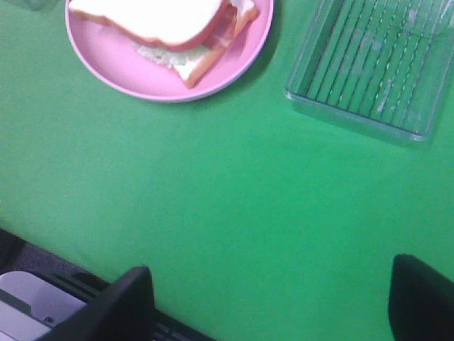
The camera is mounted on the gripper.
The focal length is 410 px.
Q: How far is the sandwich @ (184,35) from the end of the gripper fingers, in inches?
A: Estimated at 12.5 inches.
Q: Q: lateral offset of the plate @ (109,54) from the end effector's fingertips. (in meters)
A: Looks like 0.150 meters left.
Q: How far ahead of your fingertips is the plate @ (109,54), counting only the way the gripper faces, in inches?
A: Around 13.5 inches forward.
